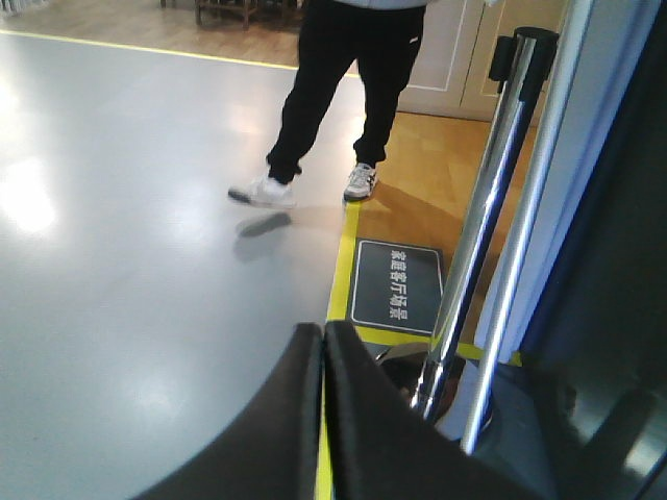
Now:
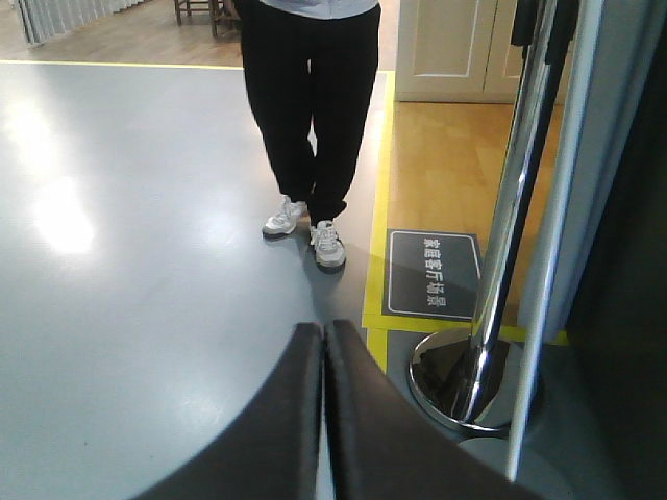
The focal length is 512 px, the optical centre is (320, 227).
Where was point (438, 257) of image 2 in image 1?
[403, 270]
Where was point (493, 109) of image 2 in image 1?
[468, 126]
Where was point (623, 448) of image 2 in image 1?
[564, 471]
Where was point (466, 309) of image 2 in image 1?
[426, 324]
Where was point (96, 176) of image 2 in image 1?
[64, 159]
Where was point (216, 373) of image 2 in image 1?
[174, 373]
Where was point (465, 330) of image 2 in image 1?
[424, 345]
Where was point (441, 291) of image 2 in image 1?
[403, 304]
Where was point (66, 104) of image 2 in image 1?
[38, 80]
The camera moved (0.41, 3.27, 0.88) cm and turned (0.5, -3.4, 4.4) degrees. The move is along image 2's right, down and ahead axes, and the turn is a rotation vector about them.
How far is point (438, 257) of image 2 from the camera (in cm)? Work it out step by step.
Match in image 1: (403, 270)
Lens distortion: small
Corrected for the turn = (403, 270) rotated by (-0.5, 3.4, -4.4) degrees = (438, 267)
Disparity in y = 267 - 257 = 10 px
Pixels from centre = 267 - 227 = 40 px
Depth = (focal length · move down - pixels from centre · move ahead) / disparity = (512 · 3.27 - 40 · 0.88) / 10 = (1674.24 - 35.2) / 10 = 1639.04 / 10 = 163.9 cm
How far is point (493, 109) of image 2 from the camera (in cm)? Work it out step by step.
Match in image 1: (468, 126)
Lens distortion: small
Corrected for the turn = (468, 126) rotated by (-0.5, 3.4, -4.4) degrees = (493, 116)
Disparity in y = 116 - 109 = 7 px, too small to triangulate
Depth by eye ≈ 270.5 cm
